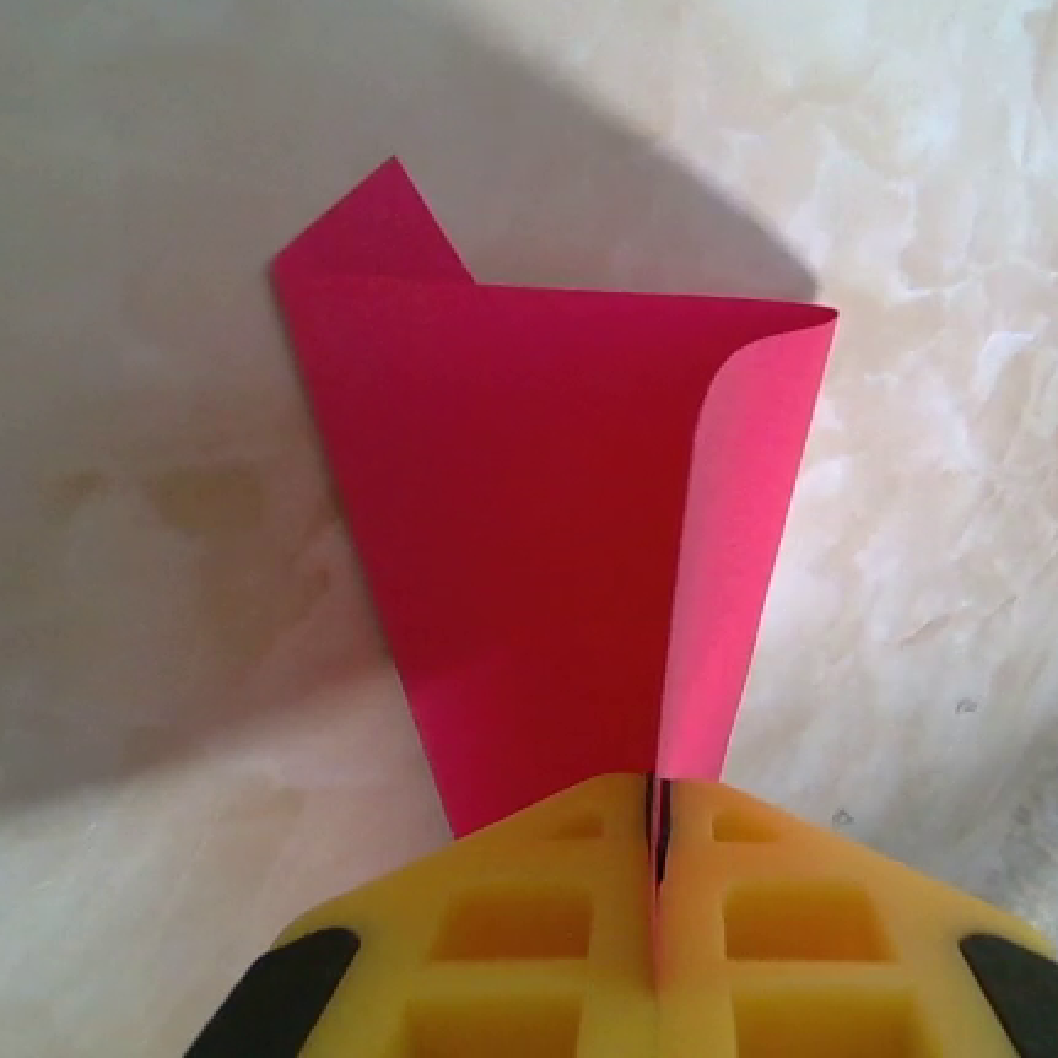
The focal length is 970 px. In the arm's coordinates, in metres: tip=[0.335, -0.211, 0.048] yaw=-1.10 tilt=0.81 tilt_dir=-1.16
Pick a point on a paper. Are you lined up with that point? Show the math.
Paper: pixel (489, 536)
Spot straight below the gripper: (517, 721)
Error right in the image ≈ -0.001 m
Error up in the image ≈ 0.023 m
Image right, in the arm's axes = (cos(yaw), sin(yaw)) = (cos(-1.10), sin(-1.10)) = (0.454, -0.891)
Image up, in the arm's axes = (-sin(yaw), cos(yaw)) = (0.891, 0.454)
Move = error right × image right + error up × image up = -0.001 × (0.454, -0.891) + 0.023 × (0.891, 0.454) = (0.020, 0.011) m
Target = tip + move = (0.335, -0.211) + (0.020, 0.011) = (0.355, -0.200) m
Distance to move = √(0.020² + 0.011²) = 0.023 m
Lined up (within 0.02 m)? 0.023 ≥ 0.02, so no
